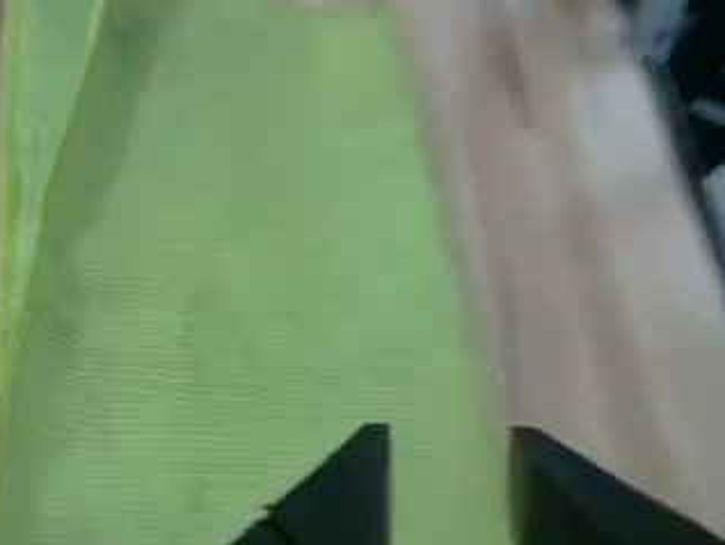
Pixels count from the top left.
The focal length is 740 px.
Of the surface at (161, 520) and the surface at (195, 351), the lower depth value goes to the surface at (161, 520).
The surface at (222, 376) is at a depth of 20.6 cm.
From where the picture was taken, the surface at (453, 447) is about 22.6 cm away.
Depth comparison of the surface at (659, 8) and the surface at (671, 436): the farther is the surface at (659, 8).
Measured from the camera, the surface at (364, 493) is 8.0 cm away.
